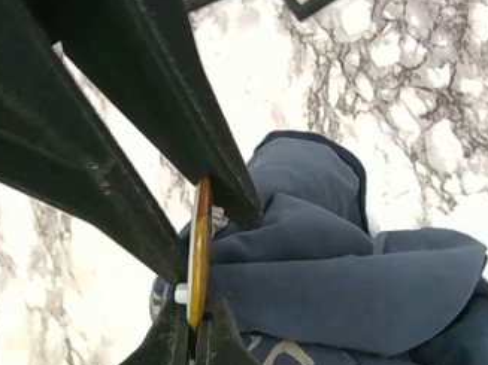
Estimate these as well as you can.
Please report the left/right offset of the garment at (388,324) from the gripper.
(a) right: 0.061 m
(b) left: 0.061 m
(a)
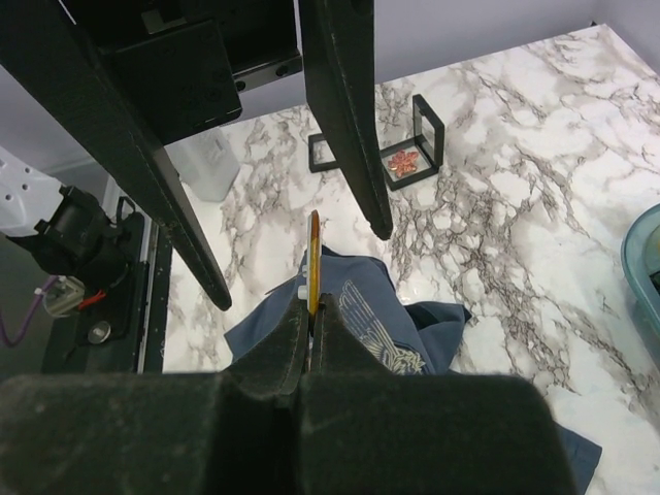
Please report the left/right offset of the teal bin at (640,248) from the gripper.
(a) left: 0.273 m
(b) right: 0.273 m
(b)
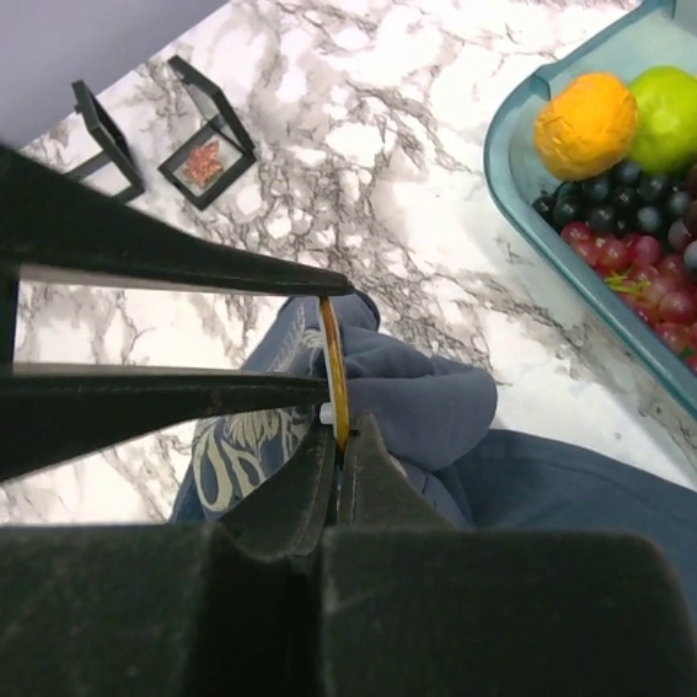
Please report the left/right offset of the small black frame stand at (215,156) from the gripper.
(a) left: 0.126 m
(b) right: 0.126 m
(a)
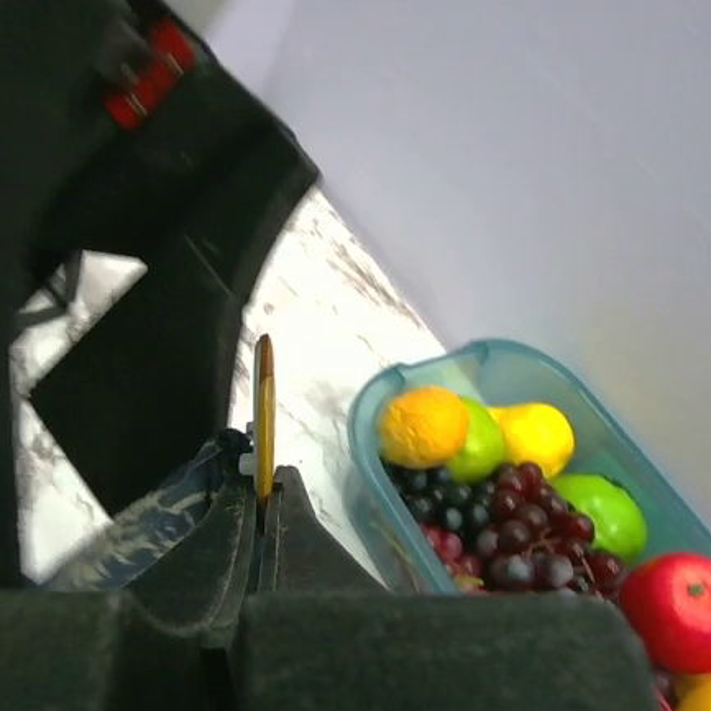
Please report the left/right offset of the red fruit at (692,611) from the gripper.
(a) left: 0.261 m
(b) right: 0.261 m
(b)
